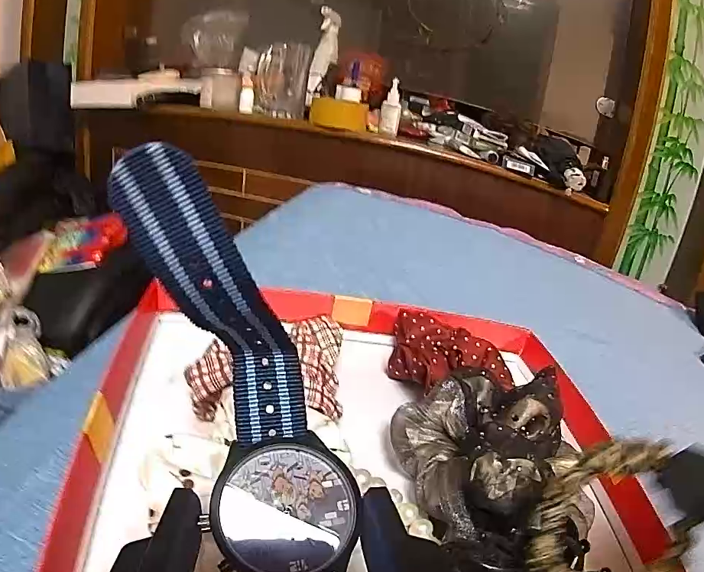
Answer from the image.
Compute the depth of point x=47, y=241 in camera coordinates.
Options: 52.9 cm | 85.3 cm | 137.6 cm
85.3 cm
Compute the depth of point x=574, y=515 in camera coordinates.
Options: 15.0 cm | 32.0 cm | 68.2 cm
15.0 cm
Compute the depth of point x=530, y=116 in camera coordinates.
Options: 90.8 cm | 183.4 cm
90.8 cm
Compute the depth of point x=593, y=185 in camera coordinates.
Options: 83.0 cm | 147.7 cm
83.0 cm
Compute the depth of point x=627, y=162 in camera coordinates.
Options: 41.6 cm | 76.8 cm | 142.0 cm | 262.5 cm
76.8 cm
Compute the depth of point x=102, y=51 in camera coordinates.
Options: 189.2 cm | 50.6 cm | 97.8 cm
97.8 cm
I'm wondering how far point x=530, y=116 is from point x=574, y=515.
Options: 186.8 cm | 92.9 cm | 754.9 cm | 375.5 cm
92.9 cm
